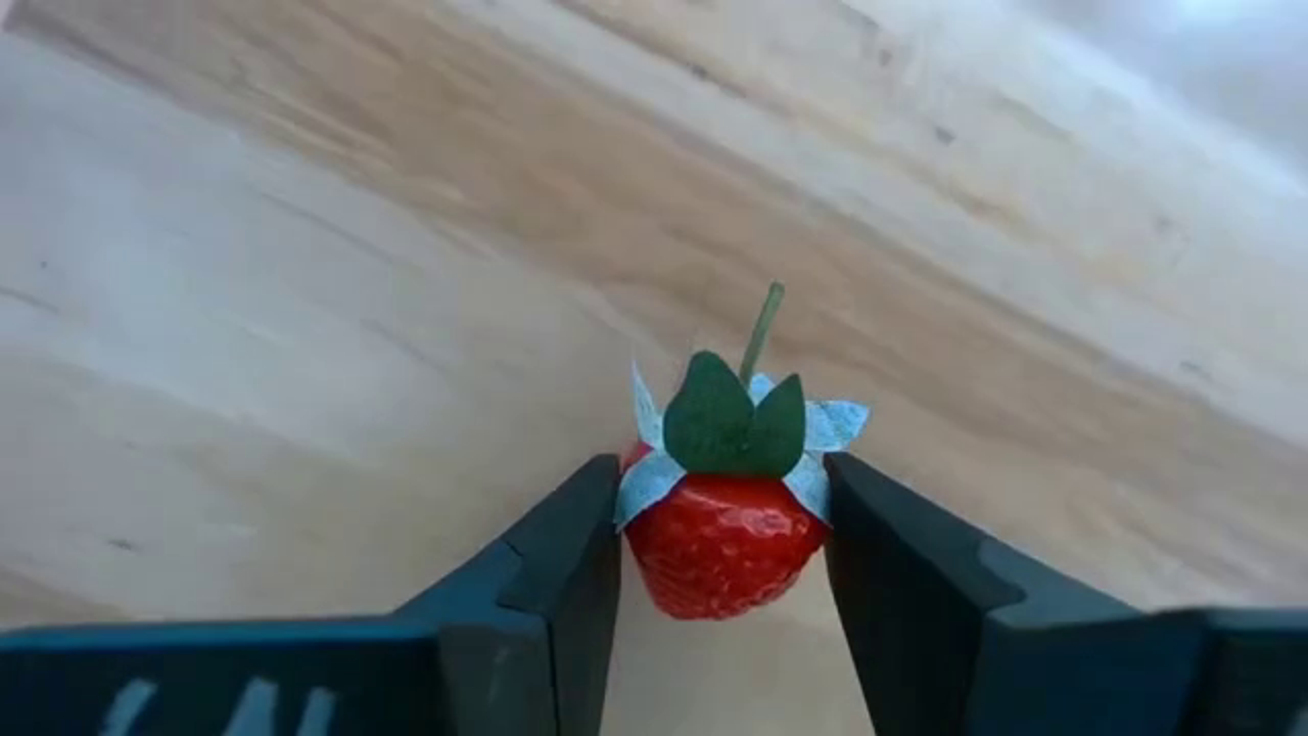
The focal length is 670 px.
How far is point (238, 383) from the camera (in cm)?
10.8
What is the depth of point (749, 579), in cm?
9.4
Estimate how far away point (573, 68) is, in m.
0.12
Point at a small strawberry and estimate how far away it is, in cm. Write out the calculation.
Location: (724, 532)
Opposite edges: (682, 386), (801, 567)
Apparent size = √((801 - 682)² + (567 - 386)²) = 217 px
Actual size ≈ 3.1 cm
Depth = focal length · actual size / apparent size = 670 · 3.1 / 217 = 9.6 cm
